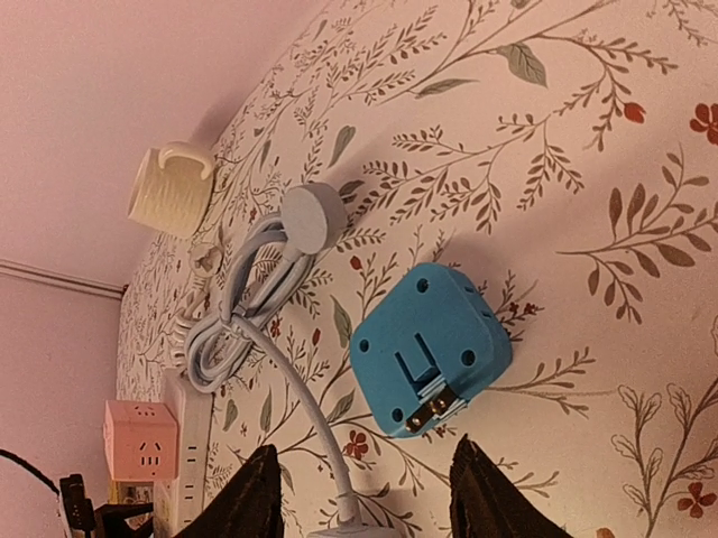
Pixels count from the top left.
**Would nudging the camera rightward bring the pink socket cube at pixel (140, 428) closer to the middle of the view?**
no

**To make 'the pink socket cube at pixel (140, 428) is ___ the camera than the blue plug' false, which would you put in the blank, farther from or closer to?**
closer to

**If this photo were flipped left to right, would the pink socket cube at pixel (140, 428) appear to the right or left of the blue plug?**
right

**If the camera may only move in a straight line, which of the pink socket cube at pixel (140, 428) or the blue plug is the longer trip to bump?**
the pink socket cube

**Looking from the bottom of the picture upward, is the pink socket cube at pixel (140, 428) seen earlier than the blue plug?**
yes

